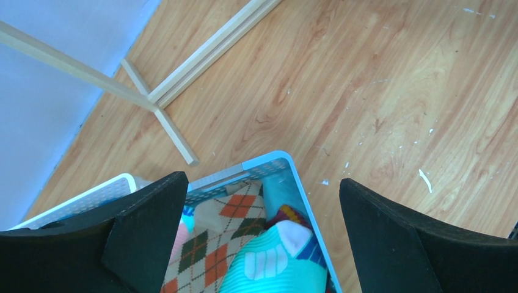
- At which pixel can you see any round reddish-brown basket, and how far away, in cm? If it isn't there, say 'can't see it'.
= can't see it
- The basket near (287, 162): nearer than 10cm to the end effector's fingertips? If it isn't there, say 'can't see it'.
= no
